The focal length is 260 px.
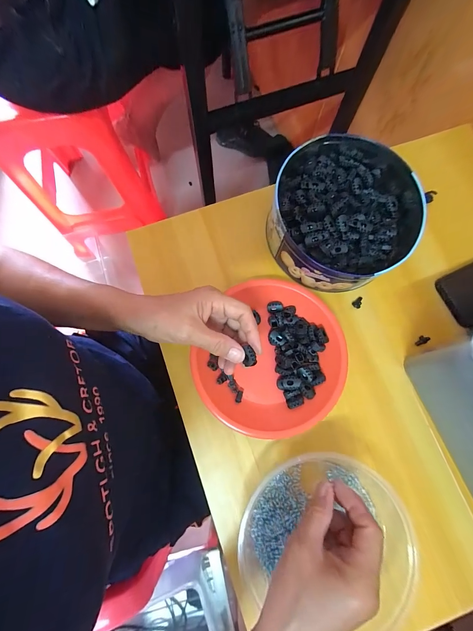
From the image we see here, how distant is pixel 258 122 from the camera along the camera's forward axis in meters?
1.02

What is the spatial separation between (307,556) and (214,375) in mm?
195

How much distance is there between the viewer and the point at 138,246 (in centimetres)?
41.2

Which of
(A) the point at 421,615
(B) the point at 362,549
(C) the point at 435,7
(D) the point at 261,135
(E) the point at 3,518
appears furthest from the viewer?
(D) the point at 261,135

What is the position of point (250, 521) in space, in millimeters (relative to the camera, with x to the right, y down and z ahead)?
(16, 240, 306)

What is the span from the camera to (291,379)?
0.34m

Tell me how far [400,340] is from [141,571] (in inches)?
19.08

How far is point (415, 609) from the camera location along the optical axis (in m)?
0.29

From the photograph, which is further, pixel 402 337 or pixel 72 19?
pixel 72 19

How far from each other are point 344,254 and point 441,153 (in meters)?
0.28

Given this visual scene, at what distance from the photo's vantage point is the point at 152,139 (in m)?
0.82

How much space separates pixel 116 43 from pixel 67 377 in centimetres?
61.8

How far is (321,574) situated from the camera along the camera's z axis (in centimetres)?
20.7

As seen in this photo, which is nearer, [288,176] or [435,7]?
[288,176]

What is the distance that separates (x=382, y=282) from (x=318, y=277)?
112mm

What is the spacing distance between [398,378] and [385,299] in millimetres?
110

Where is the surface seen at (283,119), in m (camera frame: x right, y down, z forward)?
(0.182, -0.751, 1.007)

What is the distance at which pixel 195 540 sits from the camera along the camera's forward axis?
606 mm

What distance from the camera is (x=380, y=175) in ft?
1.21

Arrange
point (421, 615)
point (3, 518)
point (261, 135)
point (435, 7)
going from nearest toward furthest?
point (3, 518) < point (421, 615) < point (435, 7) < point (261, 135)

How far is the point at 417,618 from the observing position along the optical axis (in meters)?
0.29

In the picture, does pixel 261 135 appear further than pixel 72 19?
Yes

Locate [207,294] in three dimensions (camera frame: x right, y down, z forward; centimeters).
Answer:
(-3.0, -2.2, 26.9)
